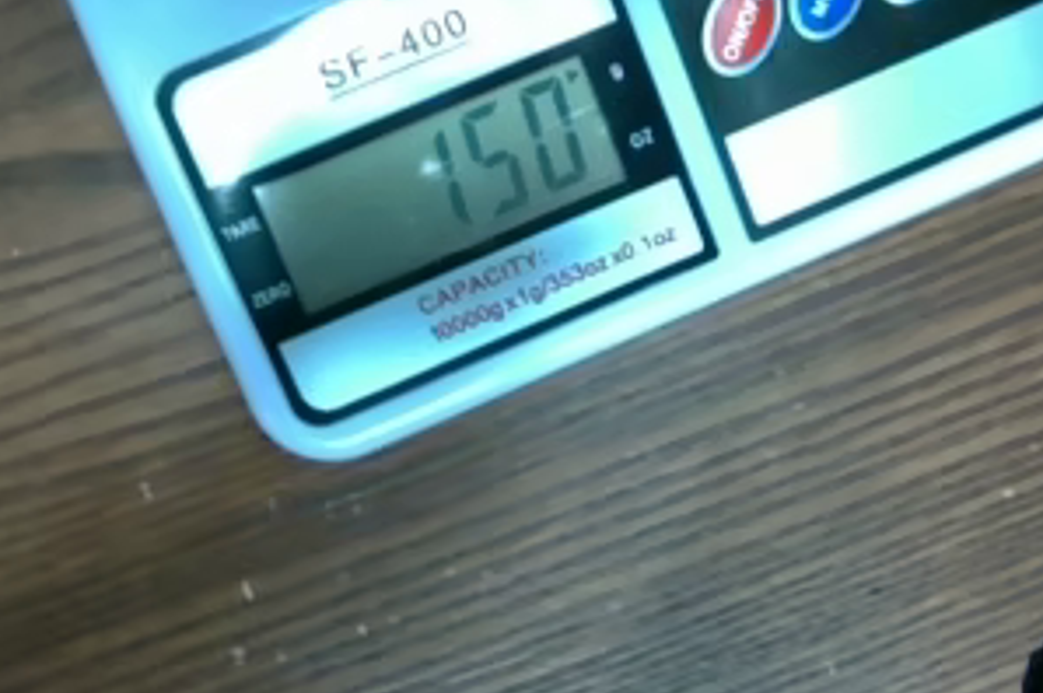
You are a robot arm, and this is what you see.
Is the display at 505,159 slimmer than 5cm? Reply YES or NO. YES
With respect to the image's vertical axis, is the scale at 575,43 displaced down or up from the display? up
